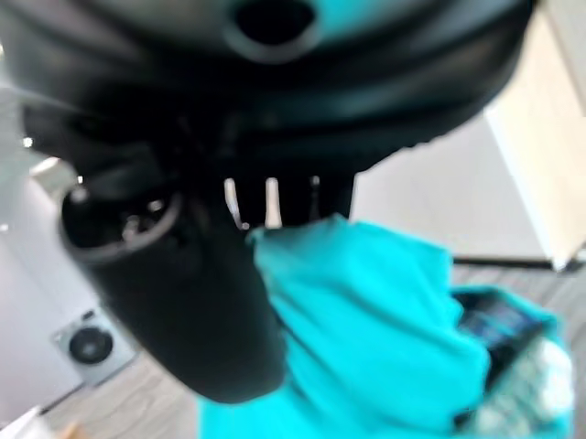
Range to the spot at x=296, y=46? 1.8 inches
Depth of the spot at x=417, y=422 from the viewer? 4.3 inches
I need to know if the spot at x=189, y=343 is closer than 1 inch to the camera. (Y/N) N
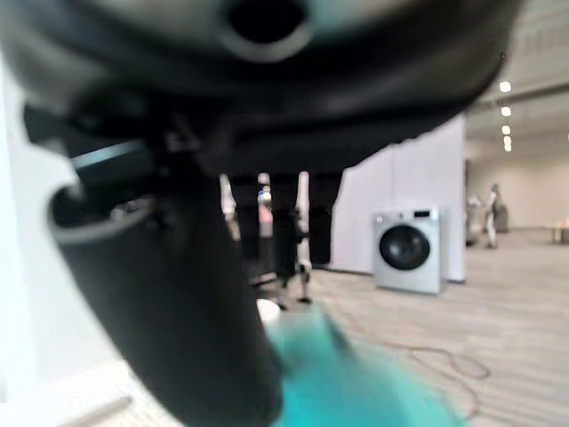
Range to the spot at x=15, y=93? 9.7 inches
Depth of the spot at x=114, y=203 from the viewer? 2.5 inches
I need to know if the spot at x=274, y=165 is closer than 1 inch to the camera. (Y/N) N
